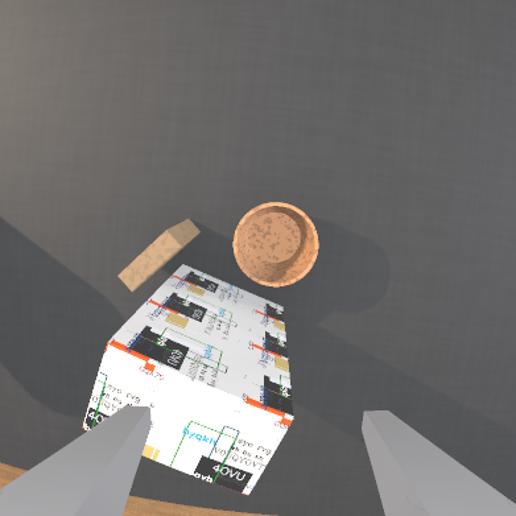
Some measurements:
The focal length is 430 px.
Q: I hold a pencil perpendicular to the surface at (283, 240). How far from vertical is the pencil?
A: 0°
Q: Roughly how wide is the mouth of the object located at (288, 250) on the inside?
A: 2 inches
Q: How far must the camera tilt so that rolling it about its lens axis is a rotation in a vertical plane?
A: 79°
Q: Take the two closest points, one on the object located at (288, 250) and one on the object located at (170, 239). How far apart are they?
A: 1 inch
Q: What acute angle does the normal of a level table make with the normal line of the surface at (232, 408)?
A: 0°
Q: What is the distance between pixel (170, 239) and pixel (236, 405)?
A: 5 inches
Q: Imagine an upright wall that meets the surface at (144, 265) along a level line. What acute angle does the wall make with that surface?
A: 90°
